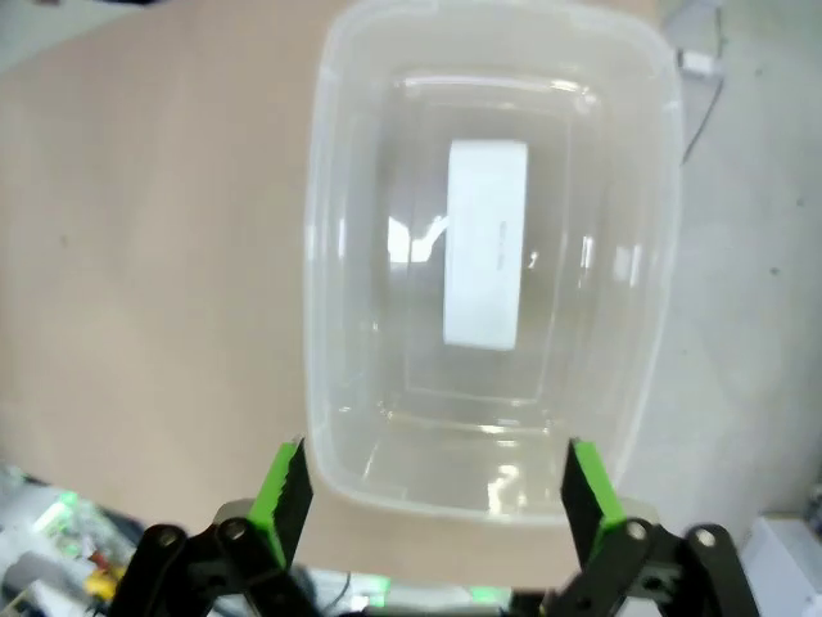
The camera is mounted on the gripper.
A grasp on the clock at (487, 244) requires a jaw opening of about 0.047 m.
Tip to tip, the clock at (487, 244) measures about 0.132 m.
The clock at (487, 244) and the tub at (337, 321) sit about 0.108 m from each other.
